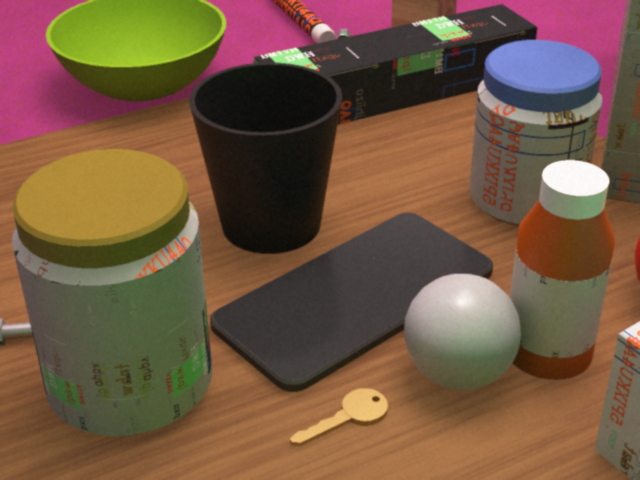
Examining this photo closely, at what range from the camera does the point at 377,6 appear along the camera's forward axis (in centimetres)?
90.2

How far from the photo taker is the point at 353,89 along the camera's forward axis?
724mm

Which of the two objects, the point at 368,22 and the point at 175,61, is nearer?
the point at 175,61

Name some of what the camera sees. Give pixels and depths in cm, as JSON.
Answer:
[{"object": "jar", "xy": [114, 290], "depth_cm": 43.9}, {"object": "phone", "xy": [342, 300], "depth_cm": 56.4}]

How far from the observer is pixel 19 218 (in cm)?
44.3

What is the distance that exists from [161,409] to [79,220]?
0.338ft

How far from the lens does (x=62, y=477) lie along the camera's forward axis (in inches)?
18.75

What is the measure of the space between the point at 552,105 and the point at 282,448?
0.243 meters

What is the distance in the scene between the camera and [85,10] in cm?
79.8

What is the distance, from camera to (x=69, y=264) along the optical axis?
1.426 ft

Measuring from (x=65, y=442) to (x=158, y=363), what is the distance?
0.066m

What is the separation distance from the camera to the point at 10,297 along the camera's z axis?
58.2 cm

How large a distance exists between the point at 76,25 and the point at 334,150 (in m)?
0.235

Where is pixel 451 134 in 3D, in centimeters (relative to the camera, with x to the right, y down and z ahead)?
(9.1, -7.3, 72.3)

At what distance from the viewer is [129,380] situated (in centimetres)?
46.9

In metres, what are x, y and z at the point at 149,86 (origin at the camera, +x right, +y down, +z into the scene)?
(-0.119, -0.107, 0.730)

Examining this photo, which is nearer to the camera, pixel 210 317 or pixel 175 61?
pixel 210 317

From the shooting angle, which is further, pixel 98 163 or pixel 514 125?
pixel 514 125
